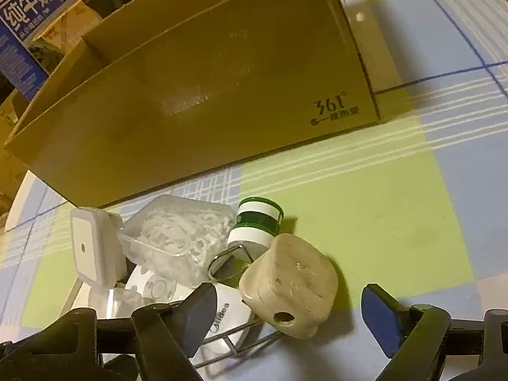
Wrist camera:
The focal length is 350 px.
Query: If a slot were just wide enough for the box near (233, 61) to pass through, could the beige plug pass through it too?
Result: yes
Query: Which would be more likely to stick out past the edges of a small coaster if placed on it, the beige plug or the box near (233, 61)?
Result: the box
